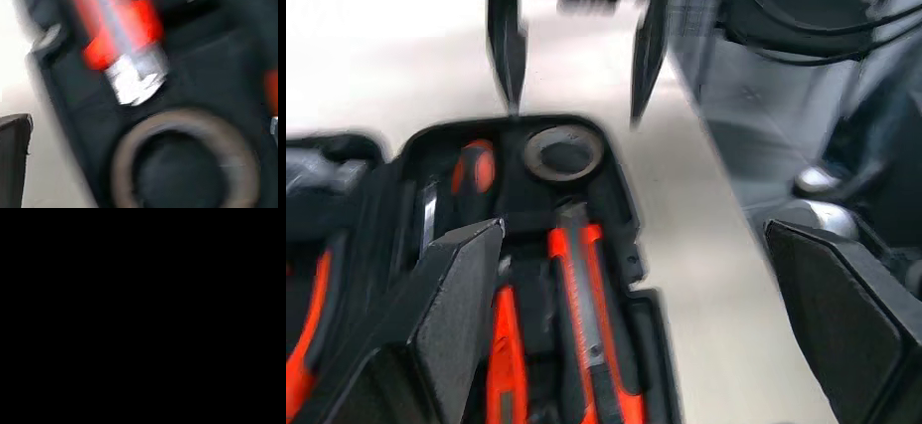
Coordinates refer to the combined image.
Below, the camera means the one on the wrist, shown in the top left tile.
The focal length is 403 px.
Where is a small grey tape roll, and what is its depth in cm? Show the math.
Location: (184, 176)
Edges: (111, 178), (259, 178)
Span in pixels = 259 - 111 = 148 px
True span ≈ 5.0 cm
Depth = focal length * true span / span in pixels = 403 * 5.0 / 148 = 13.6 cm
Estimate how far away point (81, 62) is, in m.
0.154
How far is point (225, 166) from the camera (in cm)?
13.8
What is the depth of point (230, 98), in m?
0.144
